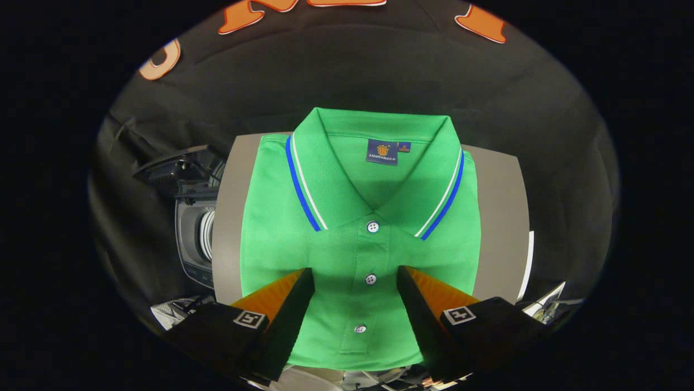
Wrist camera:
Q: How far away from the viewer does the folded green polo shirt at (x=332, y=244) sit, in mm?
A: Its depth is about 154 mm.
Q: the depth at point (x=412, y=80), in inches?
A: 15.8 in, roughly.
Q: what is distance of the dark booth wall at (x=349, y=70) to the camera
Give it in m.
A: The dark booth wall at (x=349, y=70) sits about 0.383 m away.
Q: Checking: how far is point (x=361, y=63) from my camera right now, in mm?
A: 356 mm, roughly.
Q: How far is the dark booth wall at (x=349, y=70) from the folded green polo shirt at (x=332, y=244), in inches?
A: The distance is about 19.3 in.
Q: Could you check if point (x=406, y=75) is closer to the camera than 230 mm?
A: no
